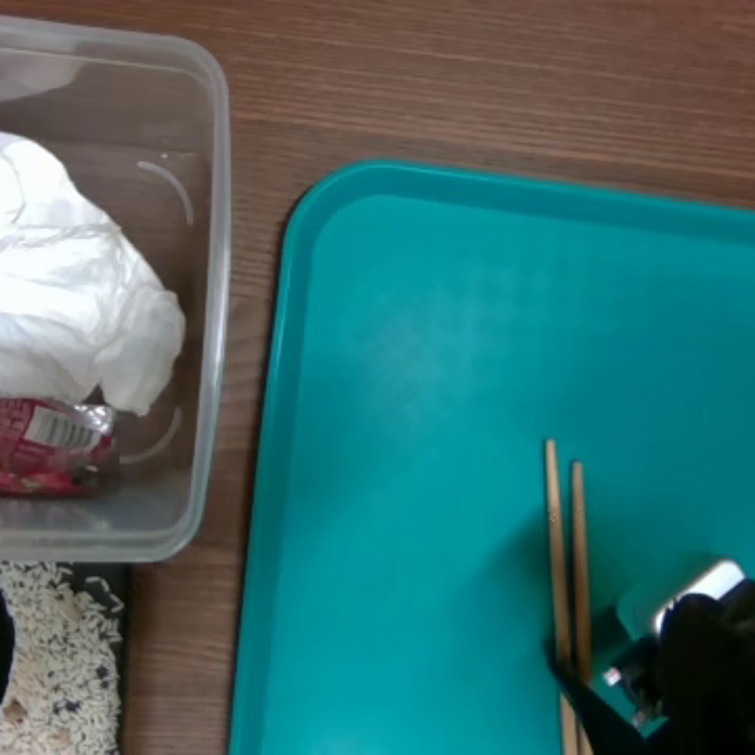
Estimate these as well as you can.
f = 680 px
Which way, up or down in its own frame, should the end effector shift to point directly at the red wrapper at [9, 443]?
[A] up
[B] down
[B] down
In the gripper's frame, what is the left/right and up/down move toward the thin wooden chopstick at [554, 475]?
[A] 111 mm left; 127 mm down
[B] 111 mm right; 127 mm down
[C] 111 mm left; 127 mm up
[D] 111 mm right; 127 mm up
[B] 111 mm right; 127 mm down
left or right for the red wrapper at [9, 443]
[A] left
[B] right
[A] left
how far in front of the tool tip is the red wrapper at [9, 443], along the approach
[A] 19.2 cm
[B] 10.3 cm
[A] 19.2 cm
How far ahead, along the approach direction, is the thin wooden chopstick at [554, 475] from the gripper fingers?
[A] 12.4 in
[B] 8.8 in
[B] 8.8 in
